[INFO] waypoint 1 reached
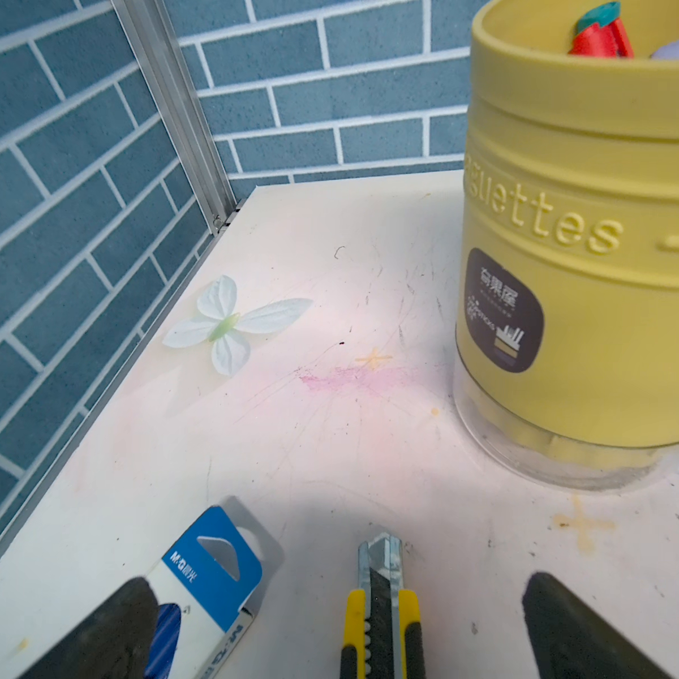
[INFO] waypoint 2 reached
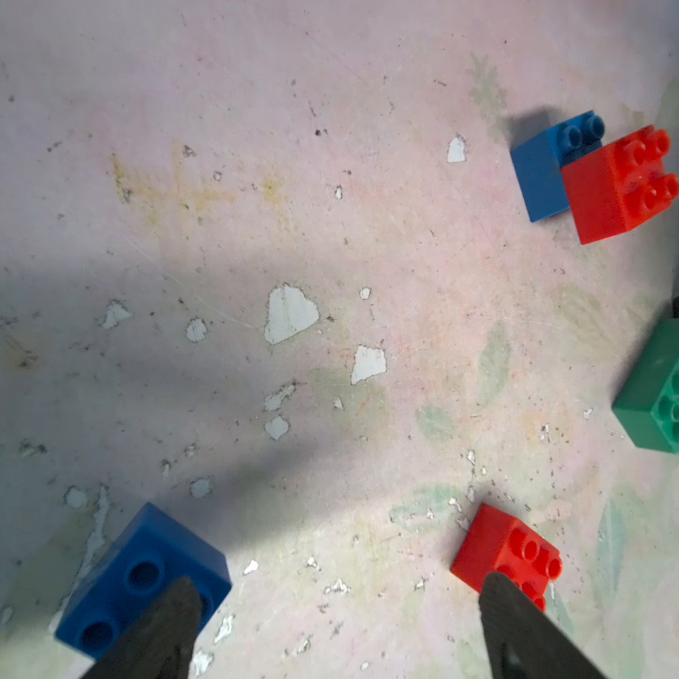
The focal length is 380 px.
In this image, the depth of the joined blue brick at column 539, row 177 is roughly 16.2 centimeters.
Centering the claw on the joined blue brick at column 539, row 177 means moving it 8.6 centimeters to the right and 8.1 centimeters up.
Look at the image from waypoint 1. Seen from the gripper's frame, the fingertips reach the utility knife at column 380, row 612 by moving 1.7 centimeters to the right, 6.2 centimeters down and 3.0 centimeters forward.
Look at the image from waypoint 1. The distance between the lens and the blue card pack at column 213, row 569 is 16.3 centimeters.
